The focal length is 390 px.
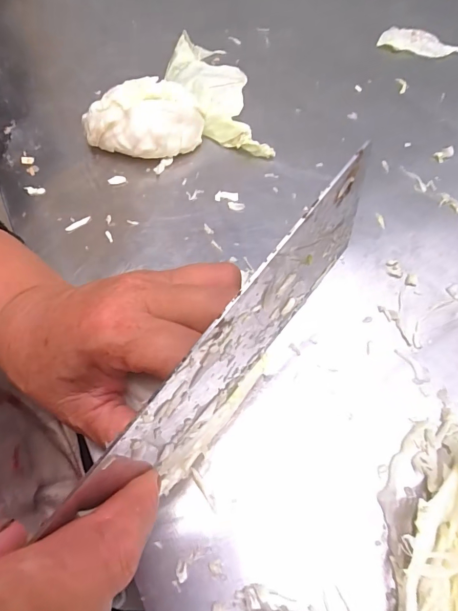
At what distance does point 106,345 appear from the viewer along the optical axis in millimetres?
152

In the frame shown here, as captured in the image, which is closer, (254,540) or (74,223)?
(254,540)

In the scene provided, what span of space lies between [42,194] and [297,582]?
29.2cm

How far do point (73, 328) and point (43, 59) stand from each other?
0.35 m

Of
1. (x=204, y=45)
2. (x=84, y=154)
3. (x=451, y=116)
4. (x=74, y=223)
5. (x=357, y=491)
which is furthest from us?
(x=204, y=45)

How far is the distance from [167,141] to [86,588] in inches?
10.64

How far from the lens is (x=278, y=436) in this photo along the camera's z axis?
209 millimetres

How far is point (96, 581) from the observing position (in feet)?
0.34

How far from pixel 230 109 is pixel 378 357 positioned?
0.23 m

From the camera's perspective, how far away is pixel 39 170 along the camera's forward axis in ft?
0.97

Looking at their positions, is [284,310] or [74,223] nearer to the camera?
[284,310]

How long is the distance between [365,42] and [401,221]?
0.24 metres

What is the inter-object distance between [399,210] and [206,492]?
234 millimetres

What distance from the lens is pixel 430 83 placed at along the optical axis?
1.204ft

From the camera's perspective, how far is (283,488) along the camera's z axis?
0.656 feet

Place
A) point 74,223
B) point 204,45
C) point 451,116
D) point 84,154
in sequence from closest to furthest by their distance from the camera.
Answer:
point 74,223 → point 84,154 → point 451,116 → point 204,45

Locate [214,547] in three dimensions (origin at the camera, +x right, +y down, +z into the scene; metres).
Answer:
(-0.007, 0.113, 0.188)

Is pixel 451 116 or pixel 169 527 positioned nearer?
pixel 169 527

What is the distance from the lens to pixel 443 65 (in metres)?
0.38

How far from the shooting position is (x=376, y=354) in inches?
9.23

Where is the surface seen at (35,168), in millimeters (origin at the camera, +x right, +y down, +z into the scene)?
(-157, -111, 297)

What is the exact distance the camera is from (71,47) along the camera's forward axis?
1.231ft

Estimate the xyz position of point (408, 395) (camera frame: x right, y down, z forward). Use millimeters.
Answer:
(99, 49, 224)
